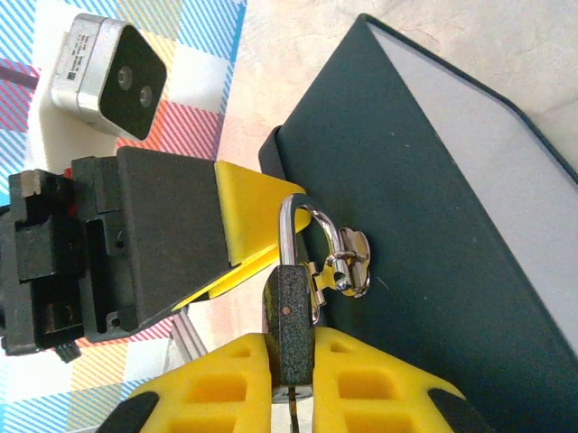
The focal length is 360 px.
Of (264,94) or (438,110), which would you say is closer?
(438,110)

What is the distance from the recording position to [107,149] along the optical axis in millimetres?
165

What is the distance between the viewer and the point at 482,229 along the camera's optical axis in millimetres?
79

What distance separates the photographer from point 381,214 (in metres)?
0.105

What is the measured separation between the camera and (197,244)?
0.114 m

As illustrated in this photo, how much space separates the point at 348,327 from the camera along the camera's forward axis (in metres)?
0.111

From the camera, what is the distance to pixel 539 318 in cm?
6.7

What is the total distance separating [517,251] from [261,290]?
13.87 inches

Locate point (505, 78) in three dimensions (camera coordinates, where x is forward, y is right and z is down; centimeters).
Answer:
(20.3, 12.7, -8.0)

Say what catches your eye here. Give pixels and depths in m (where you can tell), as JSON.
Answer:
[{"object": "thin key", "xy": [292, 412]}, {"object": "box", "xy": [424, 234], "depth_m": 0.091}, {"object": "small blackish padlock", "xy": [292, 308], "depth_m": 0.081}, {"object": "silvery hasp", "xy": [351, 262], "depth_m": 0.107}]

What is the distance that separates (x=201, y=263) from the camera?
113 mm

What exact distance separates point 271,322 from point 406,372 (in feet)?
0.102

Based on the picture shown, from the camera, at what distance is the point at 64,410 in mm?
624

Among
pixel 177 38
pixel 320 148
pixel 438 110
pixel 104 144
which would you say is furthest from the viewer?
pixel 177 38

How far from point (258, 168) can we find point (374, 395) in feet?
1.262

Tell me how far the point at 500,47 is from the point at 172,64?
1.542ft

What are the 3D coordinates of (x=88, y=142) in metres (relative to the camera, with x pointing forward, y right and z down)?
(0.157, -0.087, -0.034)

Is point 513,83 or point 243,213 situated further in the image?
point 513,83
